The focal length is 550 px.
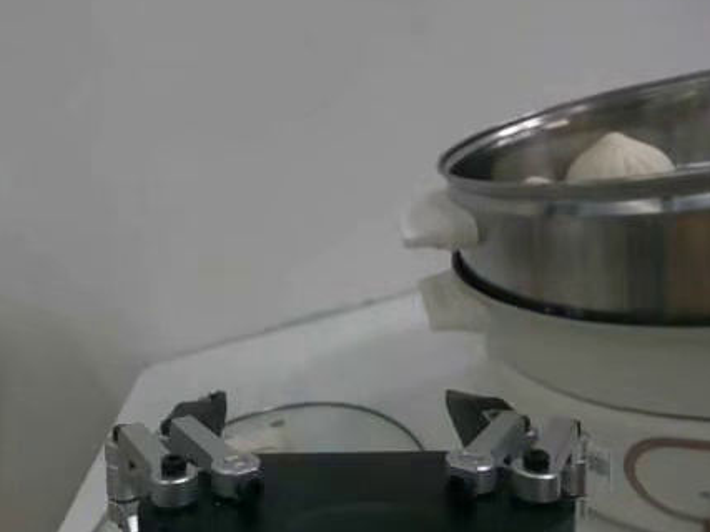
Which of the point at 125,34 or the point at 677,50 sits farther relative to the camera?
the point at 677,50

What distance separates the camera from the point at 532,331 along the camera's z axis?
324mm

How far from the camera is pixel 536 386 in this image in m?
0.35

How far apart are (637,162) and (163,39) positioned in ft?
1.65

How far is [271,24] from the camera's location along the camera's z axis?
24.53 inches

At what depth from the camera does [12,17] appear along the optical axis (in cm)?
57.9

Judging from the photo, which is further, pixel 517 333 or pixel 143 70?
pixel 143 70

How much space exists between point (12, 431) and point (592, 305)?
771 mm

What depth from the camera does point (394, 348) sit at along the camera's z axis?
0.61 m

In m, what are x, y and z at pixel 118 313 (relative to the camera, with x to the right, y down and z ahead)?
(-0.312, 0.062, 0.696)

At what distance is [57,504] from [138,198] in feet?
1.57

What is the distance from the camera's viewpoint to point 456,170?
1.327 feet

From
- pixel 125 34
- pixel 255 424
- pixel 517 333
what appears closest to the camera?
pixel 517 333

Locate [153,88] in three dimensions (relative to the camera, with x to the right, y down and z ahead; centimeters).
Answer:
(-23.7, -20.8, 62.4)

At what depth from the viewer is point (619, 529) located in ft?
1.11

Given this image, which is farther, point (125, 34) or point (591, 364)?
point (125, 34)

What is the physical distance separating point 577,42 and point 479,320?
479mm

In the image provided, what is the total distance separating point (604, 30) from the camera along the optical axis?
0.68m

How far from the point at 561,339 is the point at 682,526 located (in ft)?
0.39

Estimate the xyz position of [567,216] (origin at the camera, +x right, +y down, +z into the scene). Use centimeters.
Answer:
(10.2, -2.4, 27.3)

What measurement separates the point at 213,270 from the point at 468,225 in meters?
0.44

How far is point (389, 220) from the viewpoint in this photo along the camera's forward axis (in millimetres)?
714

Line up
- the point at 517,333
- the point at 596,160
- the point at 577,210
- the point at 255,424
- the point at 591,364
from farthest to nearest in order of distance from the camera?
the point at 255,424 → the point at 596,160 → the point at 517,333 → the point at 591,364 → the point at 577,210
